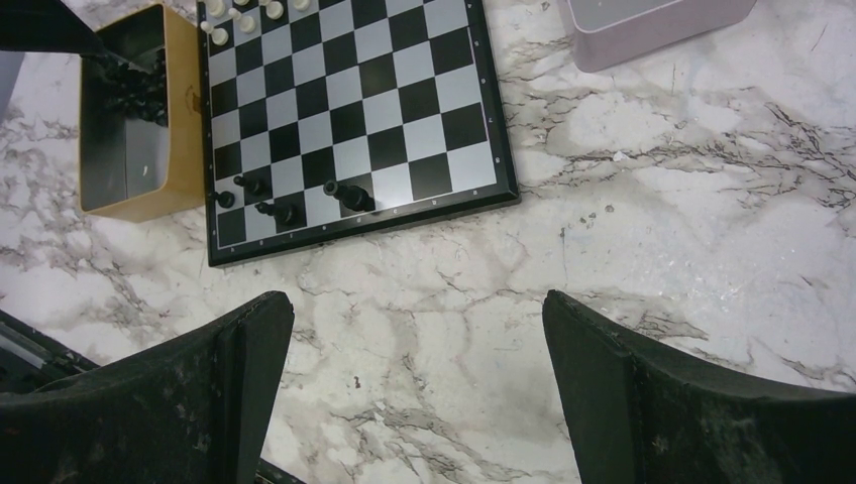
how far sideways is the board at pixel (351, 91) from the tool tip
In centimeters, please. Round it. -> 6 cm to the left
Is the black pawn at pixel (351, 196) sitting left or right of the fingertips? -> left
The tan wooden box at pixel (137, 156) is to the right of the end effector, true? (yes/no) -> no
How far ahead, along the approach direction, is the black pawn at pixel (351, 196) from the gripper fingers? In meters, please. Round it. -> 0.17 m
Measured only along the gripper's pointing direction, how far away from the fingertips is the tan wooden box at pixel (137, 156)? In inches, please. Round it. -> 11 in
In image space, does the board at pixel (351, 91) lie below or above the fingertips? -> above
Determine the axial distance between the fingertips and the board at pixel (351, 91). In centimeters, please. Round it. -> 25 cm
